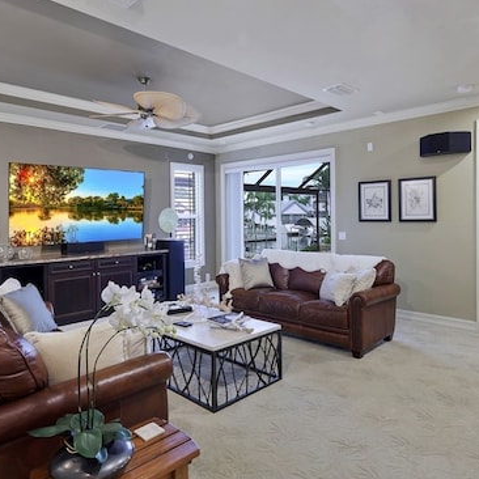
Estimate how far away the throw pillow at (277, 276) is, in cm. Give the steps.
Opposite edges: (278, 263), (278, 289)
Actual span ≈ 33.8 cm
Span in pixels = 289 − 263 = 26 px
Focal length ≈ 380 px
Distance from the camera = focal length × actual span / span in pixels = 380 × 33.8 / 26 = 494.0 cm
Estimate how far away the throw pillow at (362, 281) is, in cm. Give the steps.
Opposite edges: (375, 269), (352, 294)
Actual span ≈ 35.2 cm
Span in pixels = √((375 − 352)² + (294 − 269)²) = 34 px
Distance from the camera = focal length × actual span / span in pixels = 380 × 35.2 / 34 = 393.4 cm
